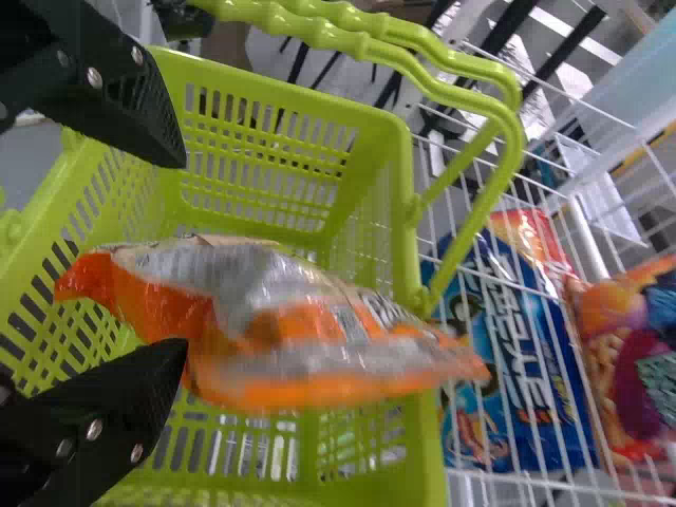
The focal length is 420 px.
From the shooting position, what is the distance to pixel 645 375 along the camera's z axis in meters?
0.301

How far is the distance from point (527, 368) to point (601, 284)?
4.08 inches

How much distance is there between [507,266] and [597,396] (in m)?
0.157

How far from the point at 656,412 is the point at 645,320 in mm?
65

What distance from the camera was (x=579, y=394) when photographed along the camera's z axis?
0.377 metres

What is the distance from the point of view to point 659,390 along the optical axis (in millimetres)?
291

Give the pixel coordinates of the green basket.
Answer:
(404, 202)

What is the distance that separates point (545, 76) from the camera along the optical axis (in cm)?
178.2

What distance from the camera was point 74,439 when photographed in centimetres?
9.9

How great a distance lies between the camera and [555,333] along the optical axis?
1.327ft

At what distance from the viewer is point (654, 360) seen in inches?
11.71

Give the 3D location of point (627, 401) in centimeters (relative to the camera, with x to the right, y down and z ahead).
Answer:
(21.5, 11.4, 31.1)

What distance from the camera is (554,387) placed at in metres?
0.386

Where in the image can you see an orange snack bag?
(264, 327)

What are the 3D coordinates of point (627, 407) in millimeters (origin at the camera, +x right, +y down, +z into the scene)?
(215, 118, 311)
